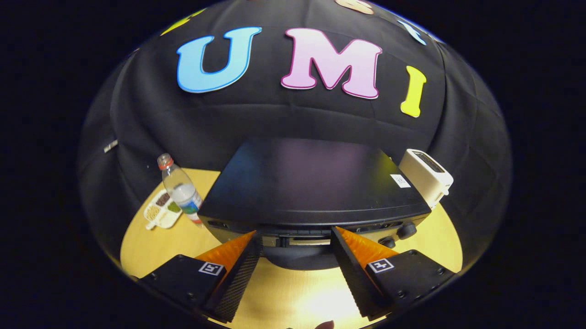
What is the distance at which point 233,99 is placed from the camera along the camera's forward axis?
425 mm

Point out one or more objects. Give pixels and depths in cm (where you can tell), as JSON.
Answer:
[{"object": "black toaster oven", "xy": [311, 183], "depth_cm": 19.9}, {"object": "knobs", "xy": [408, 231], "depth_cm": 16.7}, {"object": "door handle", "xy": [303, 257]}, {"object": "clear plastic water bottle", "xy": [181, 189]}, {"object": "desk", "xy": [151, 246]}, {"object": "white slot toaster", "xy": [426, 176]}]

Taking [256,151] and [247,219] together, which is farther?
[256,151]

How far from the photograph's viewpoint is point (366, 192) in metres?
0.189

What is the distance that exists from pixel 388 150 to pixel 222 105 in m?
0.753

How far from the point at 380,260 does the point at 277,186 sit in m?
0.150

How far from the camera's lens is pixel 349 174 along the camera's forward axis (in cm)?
22.1

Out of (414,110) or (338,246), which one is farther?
(414,110)

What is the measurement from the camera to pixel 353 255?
0.088 meters

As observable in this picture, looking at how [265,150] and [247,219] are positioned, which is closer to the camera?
[247,219]

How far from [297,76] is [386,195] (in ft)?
1.520

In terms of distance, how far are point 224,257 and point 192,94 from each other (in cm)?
58.6

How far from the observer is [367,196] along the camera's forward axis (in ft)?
0.595

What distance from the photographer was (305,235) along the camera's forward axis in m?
0.145

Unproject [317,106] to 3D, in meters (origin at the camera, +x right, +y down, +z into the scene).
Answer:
(0.070, -0.257, 0.475)

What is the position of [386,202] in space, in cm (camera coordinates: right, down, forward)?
(12.0, 4.9, 17.3)

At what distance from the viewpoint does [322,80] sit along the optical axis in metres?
0.410

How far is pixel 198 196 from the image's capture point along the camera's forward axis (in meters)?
0.265
